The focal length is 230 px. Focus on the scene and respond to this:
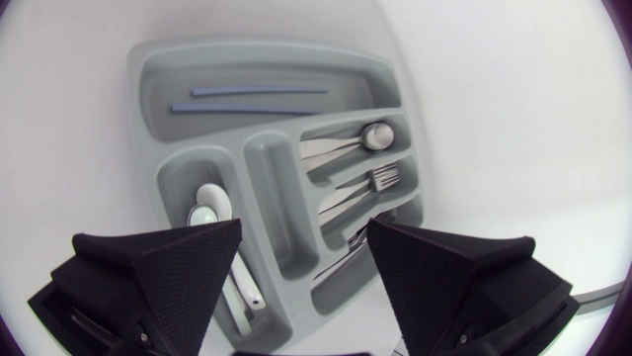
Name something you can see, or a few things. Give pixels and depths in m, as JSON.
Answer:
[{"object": "metal spoon", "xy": [375, 135], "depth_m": 0.320}, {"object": "white spoon", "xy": [215, 203], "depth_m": 0.165}, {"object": "fork", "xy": [385, 178], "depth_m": 0.339}]

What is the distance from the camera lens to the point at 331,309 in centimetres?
19.8

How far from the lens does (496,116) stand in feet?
1.346

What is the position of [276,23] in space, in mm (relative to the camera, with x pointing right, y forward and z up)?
(-39, 248, 186)

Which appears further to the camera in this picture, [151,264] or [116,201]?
[116,201]

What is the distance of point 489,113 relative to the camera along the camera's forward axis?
422mm

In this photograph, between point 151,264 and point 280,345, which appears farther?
point 280,345

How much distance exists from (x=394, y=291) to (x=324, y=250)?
12.2 centimetres

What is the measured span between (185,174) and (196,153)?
0.098ft

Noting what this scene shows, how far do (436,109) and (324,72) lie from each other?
0.412m

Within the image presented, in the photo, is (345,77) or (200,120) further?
(345,77)

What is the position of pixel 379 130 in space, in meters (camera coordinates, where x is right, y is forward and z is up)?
(0.109, 0.322, 0.055)

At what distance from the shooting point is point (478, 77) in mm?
413

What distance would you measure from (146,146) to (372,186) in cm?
29.5

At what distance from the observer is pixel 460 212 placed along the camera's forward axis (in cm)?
55.8

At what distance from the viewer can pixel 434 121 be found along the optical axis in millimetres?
545

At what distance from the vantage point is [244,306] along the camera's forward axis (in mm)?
177

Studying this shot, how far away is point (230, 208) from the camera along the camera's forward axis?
169 mm
